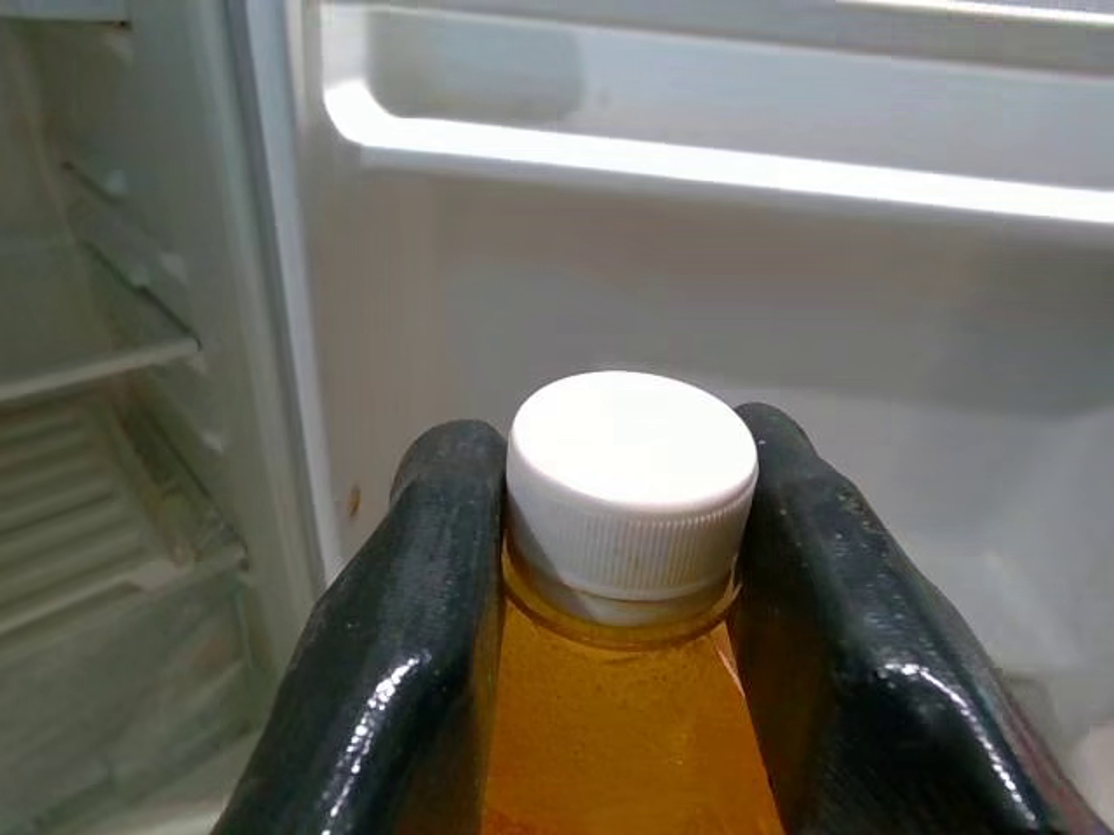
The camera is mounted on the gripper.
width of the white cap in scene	1.0 inches.
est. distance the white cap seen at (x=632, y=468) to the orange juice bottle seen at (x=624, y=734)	1.4 inches.
